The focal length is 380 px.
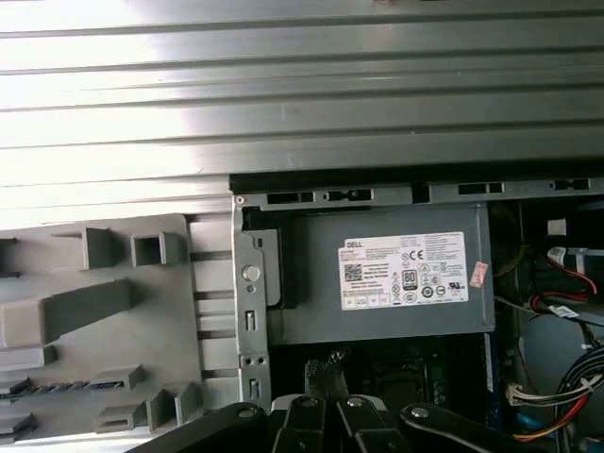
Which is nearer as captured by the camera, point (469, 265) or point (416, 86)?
point (469, 265)

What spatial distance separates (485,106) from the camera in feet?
1.273

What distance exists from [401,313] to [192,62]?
0.324 meters

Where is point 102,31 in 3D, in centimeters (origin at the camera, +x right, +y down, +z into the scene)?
(-20.5, -20.7, 38.3)

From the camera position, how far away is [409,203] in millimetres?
218

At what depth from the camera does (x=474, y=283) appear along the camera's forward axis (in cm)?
22.7

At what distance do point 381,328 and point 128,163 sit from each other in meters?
0.301

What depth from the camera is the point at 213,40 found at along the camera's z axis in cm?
38.5

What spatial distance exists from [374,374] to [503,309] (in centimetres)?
14.5

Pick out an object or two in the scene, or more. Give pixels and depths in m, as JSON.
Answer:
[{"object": "thin dark strip", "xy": [71, 385], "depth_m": 0.352}]

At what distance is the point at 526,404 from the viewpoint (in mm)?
337

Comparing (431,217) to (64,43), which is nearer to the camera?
(431,217)

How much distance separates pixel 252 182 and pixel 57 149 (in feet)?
0.926

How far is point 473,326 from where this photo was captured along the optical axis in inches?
8.92

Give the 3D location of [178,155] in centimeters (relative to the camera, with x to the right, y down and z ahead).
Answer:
(-12.4, -7.8, 38.1)

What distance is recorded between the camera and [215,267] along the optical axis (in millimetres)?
379

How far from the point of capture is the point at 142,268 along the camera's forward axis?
0.371m
